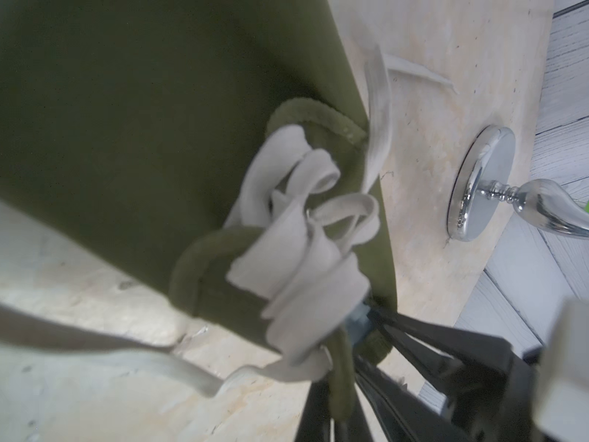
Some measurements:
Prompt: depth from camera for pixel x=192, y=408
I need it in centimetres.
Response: It's roughly 14.6 centimetres from the lens.

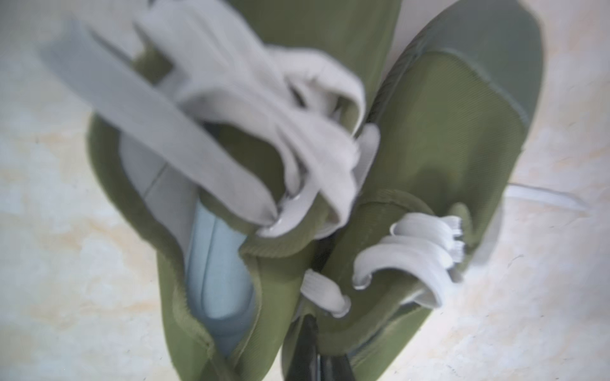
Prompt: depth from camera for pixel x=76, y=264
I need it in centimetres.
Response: It's roughly 13.5 centimetres from the lens.

